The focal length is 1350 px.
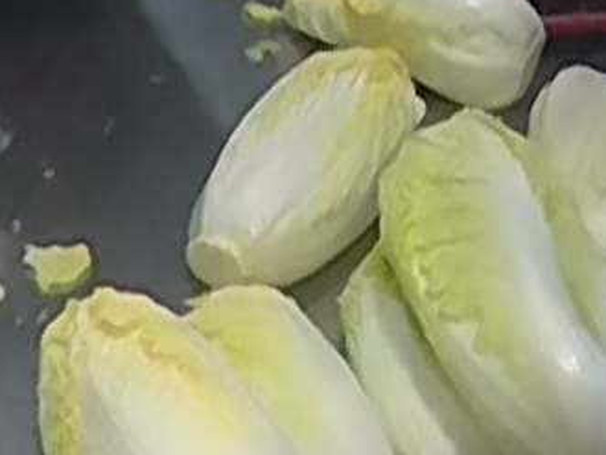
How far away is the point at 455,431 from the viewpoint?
2.246ft

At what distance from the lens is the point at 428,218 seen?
712 millimetres

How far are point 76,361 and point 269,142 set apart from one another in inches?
8.83

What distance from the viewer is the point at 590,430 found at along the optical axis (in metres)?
0.616

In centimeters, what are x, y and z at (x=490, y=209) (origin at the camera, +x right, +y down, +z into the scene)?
(9.8, -1.0, 70.2)

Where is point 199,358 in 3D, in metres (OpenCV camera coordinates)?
(-0.051, 0.065, 0.681)

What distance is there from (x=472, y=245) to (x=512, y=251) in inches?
0.82

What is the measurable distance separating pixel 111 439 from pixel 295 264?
0.681 feet

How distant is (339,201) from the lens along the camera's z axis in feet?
2.732

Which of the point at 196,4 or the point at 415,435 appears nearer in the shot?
the point at 415,435

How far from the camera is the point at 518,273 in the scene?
0.675 meters

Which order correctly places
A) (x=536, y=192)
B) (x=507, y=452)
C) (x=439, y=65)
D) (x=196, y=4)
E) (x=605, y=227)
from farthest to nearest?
(x=196, y=4)
(x=439, y=65)
(x=605, y=227)
(x=536, y=192)
(x=507, y=452)

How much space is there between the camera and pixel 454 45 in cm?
103.1

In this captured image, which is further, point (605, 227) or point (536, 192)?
point (605, 227)

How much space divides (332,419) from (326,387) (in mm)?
33

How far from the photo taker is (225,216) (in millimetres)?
822

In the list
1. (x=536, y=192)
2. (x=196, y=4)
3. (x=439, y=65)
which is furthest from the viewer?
(x=196, y=4)

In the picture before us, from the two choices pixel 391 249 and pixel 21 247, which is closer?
pixel 391 249

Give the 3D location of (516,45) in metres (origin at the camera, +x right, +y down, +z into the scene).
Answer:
(0.163, -0.139, 1.021)

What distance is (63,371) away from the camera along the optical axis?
70.0cm

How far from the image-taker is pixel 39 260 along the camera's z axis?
870 mm

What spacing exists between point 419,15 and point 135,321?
0.437m

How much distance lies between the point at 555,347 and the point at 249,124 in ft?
1.096
